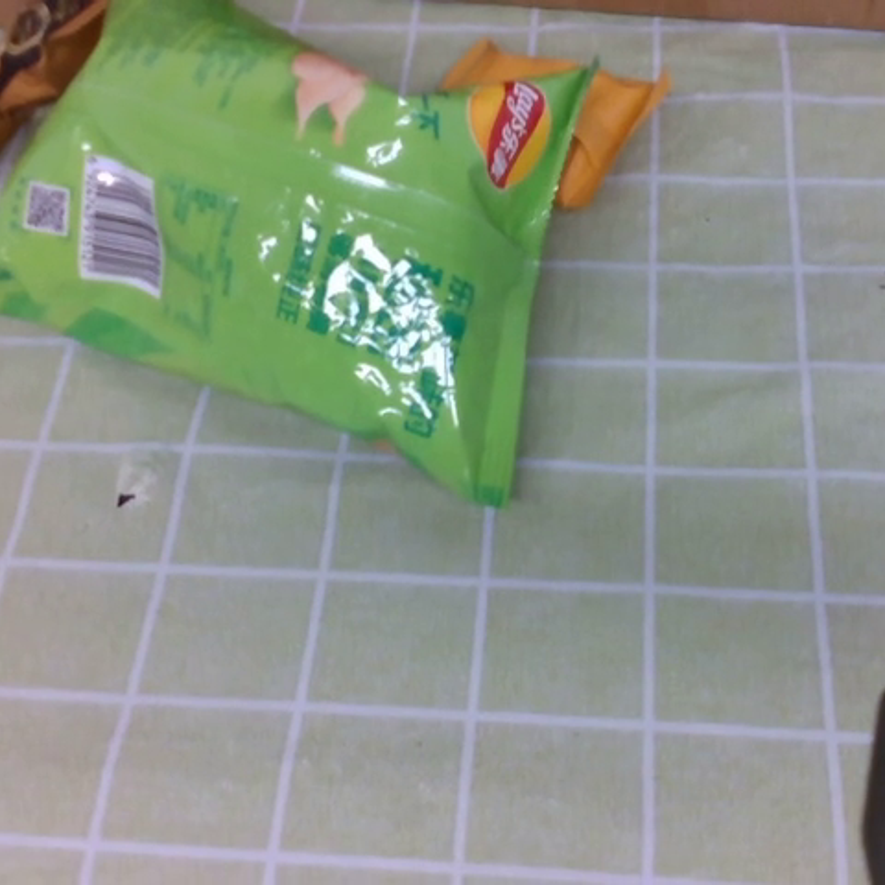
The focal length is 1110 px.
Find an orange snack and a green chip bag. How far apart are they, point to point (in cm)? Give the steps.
Orange snack: at (616, 109), depth ≈ 39.0 cm
Green chip bag: at (281, 231), depth ≈ 32.7 cm
Gap across the image ≈ 11.8 cm
Depth gap = 39.0 − 32.7 = 6.3 cm
Distance = √(gap across the image² + depth gap²) = √(11.8² + 6.3²) = 13.4 cm
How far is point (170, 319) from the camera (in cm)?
34.6
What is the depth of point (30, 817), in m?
0.298
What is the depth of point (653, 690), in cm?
31.1
